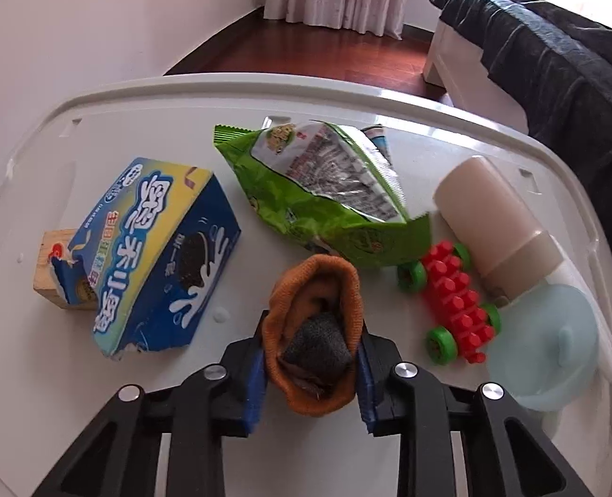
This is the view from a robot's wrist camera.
<question>How far into the scene is the beige bottle located at <493, 222>, counting from the camera? Roughly is fine. Reply in plain English.</question>
<answer>Close to 13 cm.</answer>
<question>Depth of the orange rolled sock located at <316, 335> from the viewer? Roughly is fine. Reply in plain English.</question>
<answer>I'd estimate 9 cm.</answer>
<question>Can you tell if the torn blue cookie box located at <159, 255> is closer to the camera than point <67, 180>? (yes/no)</question>
<answer>yes</answer>
<question>Farther one, the pale blue lid located at <550, 345> or point <418, 235>? Reply in plain English.</question>
<answer>Looks like the pale blue lid located at <550, 345>.</answer>
<question>So how far away from us is the green snack bag located at <328, 194> in this picture? Roughly is fine. Reply in plain English.</question>
<answer>Its depth is about 12 cm.</answer>
<question>Kindly provide the distance between the pale blue lid located at <550, 345> and the red toy brick car located at <451, 297>. Roughly is fine. Reply in plain English.</question>
<answer>About 9 cm.</answer>
<question>hey which is further back, point <554, 160> or the red toy brick car located at <451, 297>
Reply in plain English.</question>
<answer>I'd go with point <554, 160>.</answer>
<question>does the camera sit more than 19 cm from point <337, 232>
(yes/no)</question>
<answer>no</answer>
